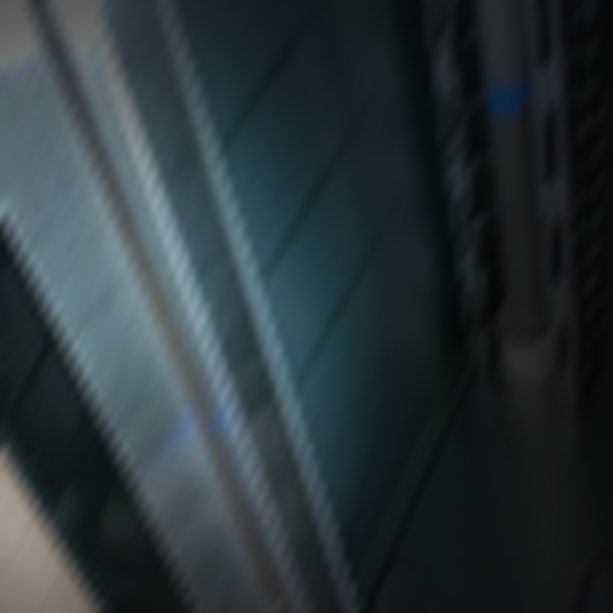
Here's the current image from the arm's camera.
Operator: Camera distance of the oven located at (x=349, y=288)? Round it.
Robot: roughly 0.18 metres
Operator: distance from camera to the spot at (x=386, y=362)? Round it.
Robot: roughly 0.20 metres
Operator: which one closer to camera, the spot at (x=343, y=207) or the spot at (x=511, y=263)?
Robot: the spot at (x=343, y=207)
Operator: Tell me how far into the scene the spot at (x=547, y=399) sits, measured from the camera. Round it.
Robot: roughly 0.21 metres
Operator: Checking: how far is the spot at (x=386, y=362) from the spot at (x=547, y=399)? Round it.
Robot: roughly 0.05 metres
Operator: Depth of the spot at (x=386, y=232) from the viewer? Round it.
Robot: roughly 0.19 metres
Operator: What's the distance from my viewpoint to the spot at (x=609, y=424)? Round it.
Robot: roughly 0.21 metres
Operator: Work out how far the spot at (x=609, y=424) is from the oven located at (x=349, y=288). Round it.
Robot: roughly 0.08 metres
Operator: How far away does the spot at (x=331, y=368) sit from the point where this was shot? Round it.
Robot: roughly 0.18 metres
